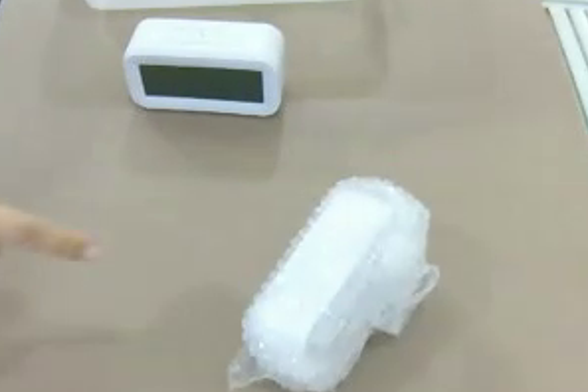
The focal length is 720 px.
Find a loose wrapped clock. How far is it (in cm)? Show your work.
Pixel: (339, 286)
Endpoints: (279, 385), (411, 195)
Span in the image = sqrt((411 - 279)^2 + (385 - 195)^2) = 231 px
True span ≈ 15.9 cm
Depth = focal length * true span / span in the image = 720 * 15.9 / 231 = 49.6 cm
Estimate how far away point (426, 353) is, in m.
0.521
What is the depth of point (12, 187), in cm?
62.5
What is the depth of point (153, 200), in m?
0.603
